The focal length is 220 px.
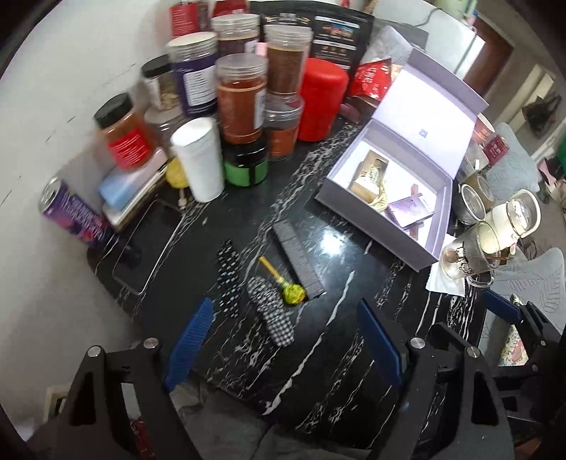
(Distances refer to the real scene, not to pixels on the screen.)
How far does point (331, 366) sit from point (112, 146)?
42.1cm

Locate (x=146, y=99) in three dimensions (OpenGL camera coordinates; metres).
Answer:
(-0.213, 0.220, -0.239)

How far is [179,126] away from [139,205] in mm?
140

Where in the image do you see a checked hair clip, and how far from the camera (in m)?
[271,313], 0.252 m

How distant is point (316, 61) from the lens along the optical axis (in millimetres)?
281

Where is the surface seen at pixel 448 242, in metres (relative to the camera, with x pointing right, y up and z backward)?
(0.338, -0.007, -0.347)

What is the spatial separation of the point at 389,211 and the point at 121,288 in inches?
17.78

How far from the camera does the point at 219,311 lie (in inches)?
10.54

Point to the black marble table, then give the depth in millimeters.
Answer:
[329, 340], 268 millimeters

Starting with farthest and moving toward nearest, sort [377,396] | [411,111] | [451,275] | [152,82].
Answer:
[411,111] > [451,275] > [377,396] > [152,82]

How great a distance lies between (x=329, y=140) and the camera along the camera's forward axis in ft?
1.344

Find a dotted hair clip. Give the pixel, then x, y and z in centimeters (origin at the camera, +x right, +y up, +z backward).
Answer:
(226, 280), at (-6.9, -5.1, -26.2)

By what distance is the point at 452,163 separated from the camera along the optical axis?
0.339 metres

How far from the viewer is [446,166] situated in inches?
13.58

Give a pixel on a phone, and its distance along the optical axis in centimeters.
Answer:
[142,248], 28.1 centimeters

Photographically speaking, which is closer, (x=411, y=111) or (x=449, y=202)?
(x=449, y=202)

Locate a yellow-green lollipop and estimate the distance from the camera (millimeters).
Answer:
(285, 283), 270 millimeters

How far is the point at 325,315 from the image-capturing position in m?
0.281

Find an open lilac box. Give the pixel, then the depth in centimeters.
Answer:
(368, 230), 32.7 centimeters

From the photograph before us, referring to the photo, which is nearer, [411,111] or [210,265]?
[210,265]

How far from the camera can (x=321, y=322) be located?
10.91 inches

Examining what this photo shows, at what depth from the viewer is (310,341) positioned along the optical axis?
266 millimetres

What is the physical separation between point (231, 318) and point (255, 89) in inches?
11.14
